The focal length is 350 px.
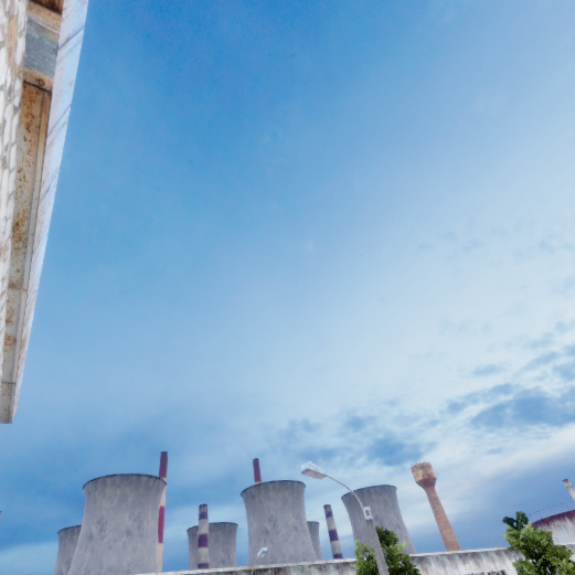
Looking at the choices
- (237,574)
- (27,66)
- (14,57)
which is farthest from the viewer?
(237,574)

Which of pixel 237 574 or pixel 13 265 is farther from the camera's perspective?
pixel 237 574

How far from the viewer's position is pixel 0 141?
3658 millimetres

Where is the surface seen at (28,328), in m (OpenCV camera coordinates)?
(-5.57, 0.87, 7.12)

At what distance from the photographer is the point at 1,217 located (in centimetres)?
441

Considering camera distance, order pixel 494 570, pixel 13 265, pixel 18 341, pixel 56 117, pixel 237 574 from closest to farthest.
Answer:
pixel 56 117 < pixel 13 265 < pixel 18 341 < pixel 237 574 < pixel 494 570

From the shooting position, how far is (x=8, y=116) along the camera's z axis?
3671 millimetres

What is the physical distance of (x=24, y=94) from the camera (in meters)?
3.88

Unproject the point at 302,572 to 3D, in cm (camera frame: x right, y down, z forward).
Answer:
(116, 2536, 3149)

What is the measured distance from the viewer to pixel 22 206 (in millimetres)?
4822

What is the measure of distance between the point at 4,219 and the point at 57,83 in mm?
1953

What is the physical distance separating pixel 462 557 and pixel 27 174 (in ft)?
181

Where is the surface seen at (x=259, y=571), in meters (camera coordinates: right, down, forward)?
(-2.53, 24.00, 29.65)

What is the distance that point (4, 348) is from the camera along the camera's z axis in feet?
22.5

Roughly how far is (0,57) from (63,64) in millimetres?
1081

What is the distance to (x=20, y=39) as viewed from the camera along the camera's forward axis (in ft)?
11.2

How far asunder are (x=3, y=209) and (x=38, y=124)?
1221 mm

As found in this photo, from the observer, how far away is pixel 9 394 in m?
8.04

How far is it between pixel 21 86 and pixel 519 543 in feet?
115

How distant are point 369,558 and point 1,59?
2370 centimetres

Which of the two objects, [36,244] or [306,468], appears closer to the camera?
[36,244]

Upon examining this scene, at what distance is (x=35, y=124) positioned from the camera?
4.12 metres
